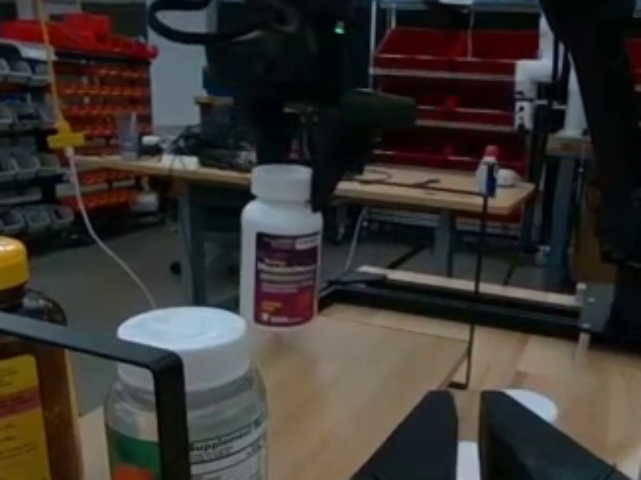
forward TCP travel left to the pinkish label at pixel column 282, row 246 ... 42.1 centimeters
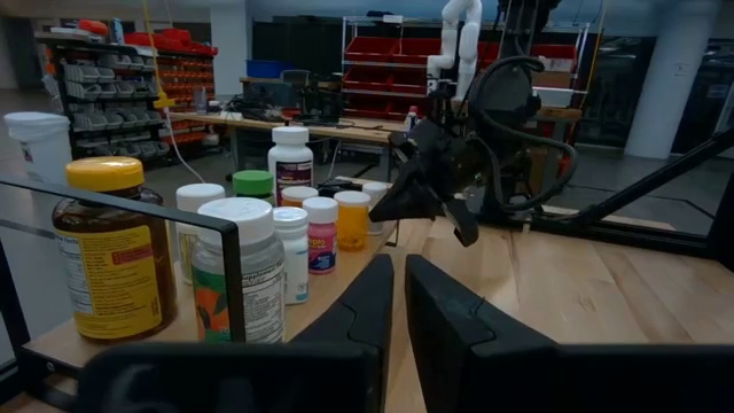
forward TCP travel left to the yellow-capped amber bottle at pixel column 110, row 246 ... 13.8 centimeters
